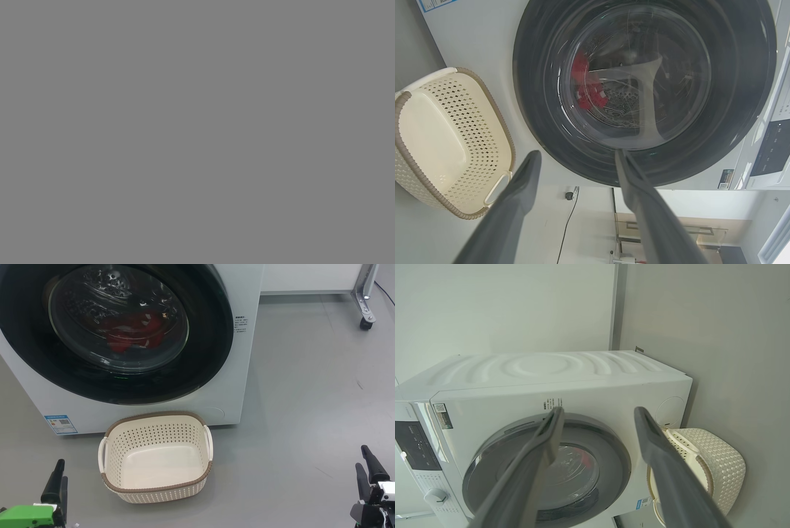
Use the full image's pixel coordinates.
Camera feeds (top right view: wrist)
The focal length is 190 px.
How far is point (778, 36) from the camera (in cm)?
27.3
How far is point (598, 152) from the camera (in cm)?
47.4
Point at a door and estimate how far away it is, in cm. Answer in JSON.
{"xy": [733, 102], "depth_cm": 34.3}
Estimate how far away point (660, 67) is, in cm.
38.9
